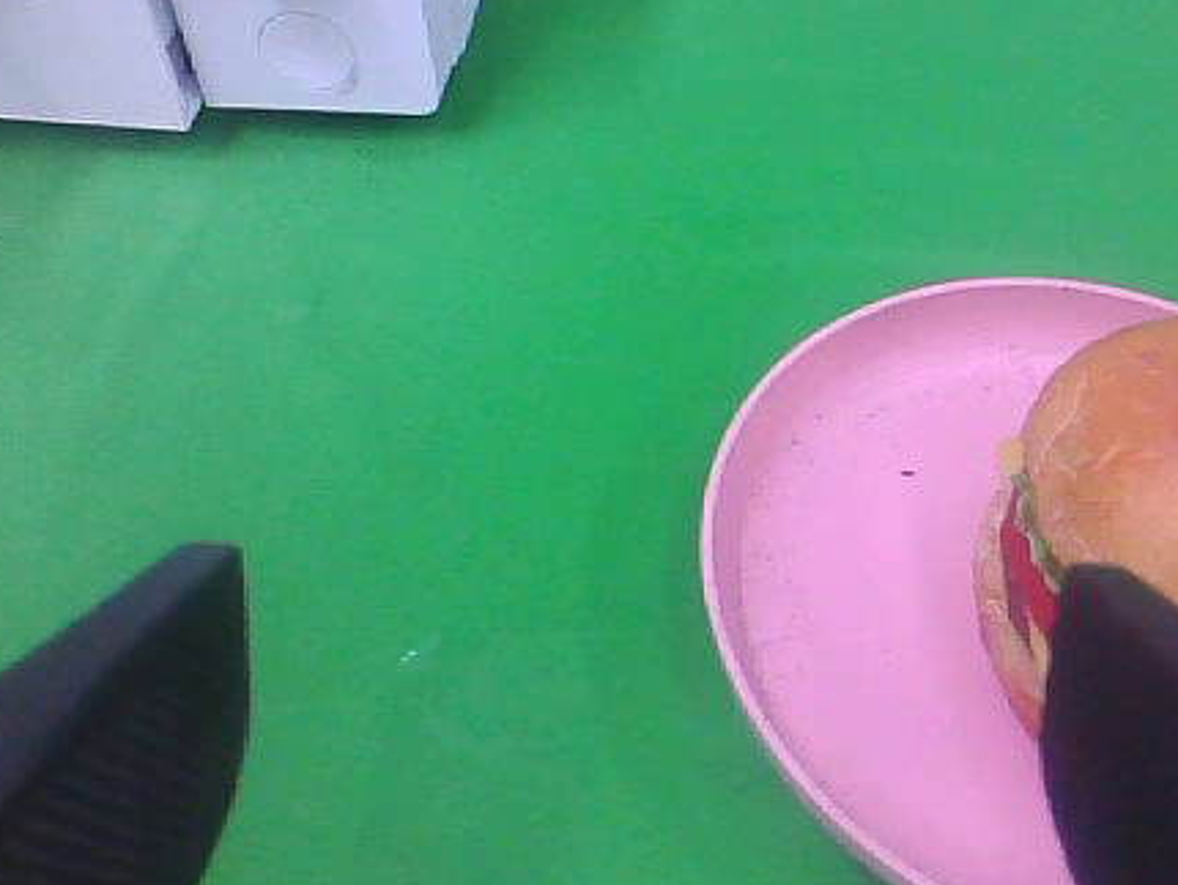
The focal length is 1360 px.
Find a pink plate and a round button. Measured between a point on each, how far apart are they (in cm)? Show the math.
Pink plate: at (858, 472), depth ≈ 42.0 cm
Round button: at (310, 53), depth ≈ 50.6 cm
Offset across the image ≈ 23.8 cm
Depth offset = 50.6 − 42.0 = 8.6 cm
Distance = √(offset across the image² + depth offset²) = √(23.8² + 8.6²) = 25.3 cm
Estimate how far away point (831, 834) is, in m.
0.33
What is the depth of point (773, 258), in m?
0.49
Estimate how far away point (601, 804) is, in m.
0.35
